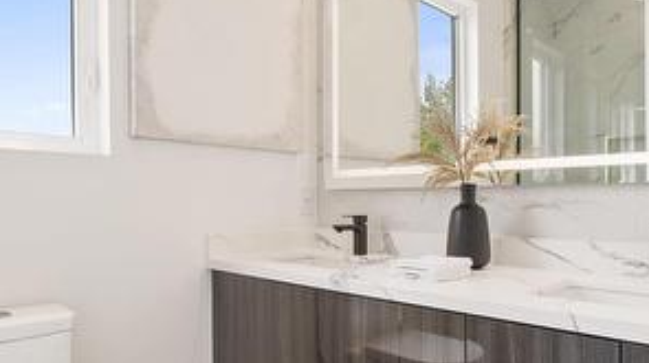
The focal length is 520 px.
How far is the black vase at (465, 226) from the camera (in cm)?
165.1
